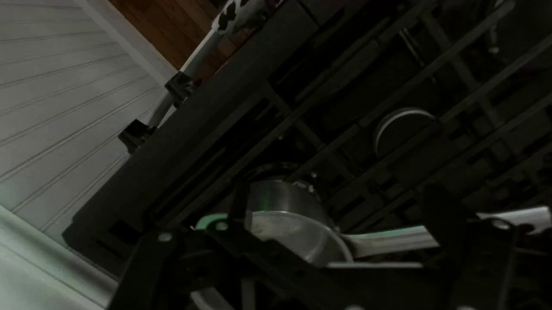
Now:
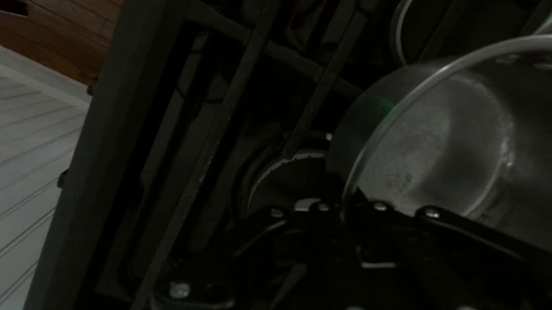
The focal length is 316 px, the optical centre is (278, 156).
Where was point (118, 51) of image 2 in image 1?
[210, 94]
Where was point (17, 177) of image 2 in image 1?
[54, 92]
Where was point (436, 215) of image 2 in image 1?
on the gripper
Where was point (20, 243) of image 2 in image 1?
[51, 152]
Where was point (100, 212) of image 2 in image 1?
[156, 176]
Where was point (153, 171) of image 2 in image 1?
[195, 159]
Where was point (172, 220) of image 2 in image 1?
[199, 196]
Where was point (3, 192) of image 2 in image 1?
[43, 102]
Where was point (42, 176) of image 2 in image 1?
[73, 97]
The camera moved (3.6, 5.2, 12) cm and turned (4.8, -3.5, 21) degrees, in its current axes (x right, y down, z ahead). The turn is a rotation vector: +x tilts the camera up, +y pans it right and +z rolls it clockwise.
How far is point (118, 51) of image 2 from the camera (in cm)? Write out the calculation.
In image 1: (210, 94)
Lens distortion: small
With the camera's turn undone = (210, 94) rotated by (-4.8, 3.5, -21) degrees = (218, 145)
Parallax in x = 218 − 118 = 100 px
Pixels from centre = 218 − 278 = -60 px
Depth = (focal length × move right − pixels from centre × move ahead) ÷ parallax = (316 × 3.6 − (-60) × 12) ÷ 100 = (1137.6 − (-720)) ÷ 100 = 1857.6 ÷ 100 = 18.6 cm
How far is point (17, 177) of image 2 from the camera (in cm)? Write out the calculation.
In image 1: (54, 92)
Lens distortion: small
With the camera's turn undone = (54, 92) rotated by (-4.8, 3.5, -21) degrees = (79, 198)
Parallax in x = 79 − 17 = 62 px
Pixels from centre = 79 − 278 = -199 px
Depth = (focal length × move right − pixels from centre × move ahead) ÷ parallax = (316 × 3.6 − (-199) × 12) ÷ 62 = (1137.6 − (-2388)) ÷ 62 = 3525.6 ÷ 62 = 56.9 cm
